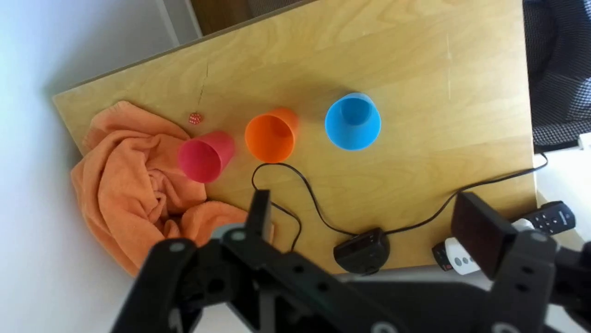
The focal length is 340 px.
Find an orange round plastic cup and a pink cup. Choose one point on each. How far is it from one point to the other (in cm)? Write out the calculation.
Orange round plastic cup: pixel (271, 128), depth ≈ 57.3 cm
Pink cup: pixel (212, 144), depth ≈ 53.5 cm
Gap across the image ≈ 9.5 cm
Depth gap = 57.3 − 53.5 = 3.8 cm
Distance = √(gap across the image² + depth gap²) = √(9.5² + 3.8²) = 10.2 cm
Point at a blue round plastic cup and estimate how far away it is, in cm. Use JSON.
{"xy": [352, 120], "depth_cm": 54.9}
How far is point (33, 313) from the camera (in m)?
0.63
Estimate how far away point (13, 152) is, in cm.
63.8
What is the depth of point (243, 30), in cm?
53.1
